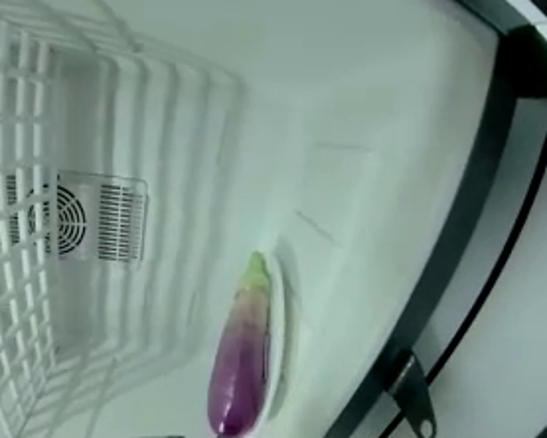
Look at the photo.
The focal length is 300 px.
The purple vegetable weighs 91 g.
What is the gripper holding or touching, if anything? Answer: The gripper is not clearly seen holding or touching anything.
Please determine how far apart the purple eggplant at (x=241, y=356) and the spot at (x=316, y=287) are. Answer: 10 cm
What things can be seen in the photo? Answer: Eggplant, white wire rack or basket, vent panel, white surfaces, dark edge, black cord
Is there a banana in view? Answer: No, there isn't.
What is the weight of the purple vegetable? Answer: 91 g
